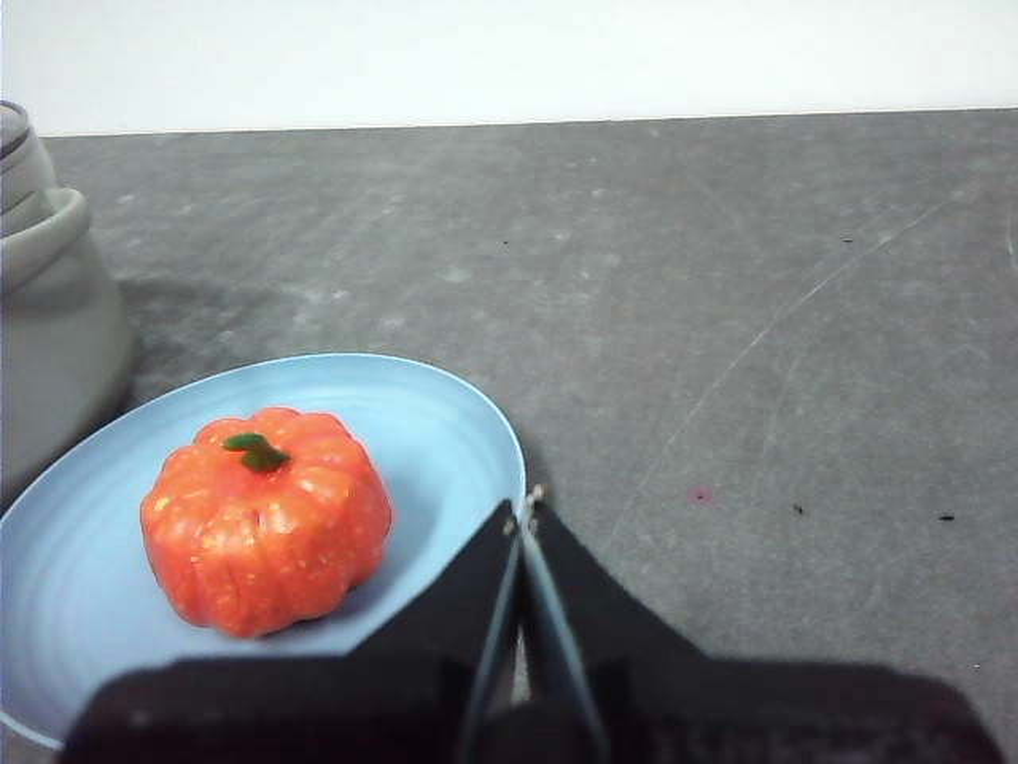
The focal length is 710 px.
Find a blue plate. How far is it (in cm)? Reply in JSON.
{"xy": [431, 432], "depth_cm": 32.9}
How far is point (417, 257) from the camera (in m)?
0.498
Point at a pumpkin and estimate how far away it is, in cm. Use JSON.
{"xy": [266, 519], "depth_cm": 22.4}
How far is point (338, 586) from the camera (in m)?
0.239
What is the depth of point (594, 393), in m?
0.353
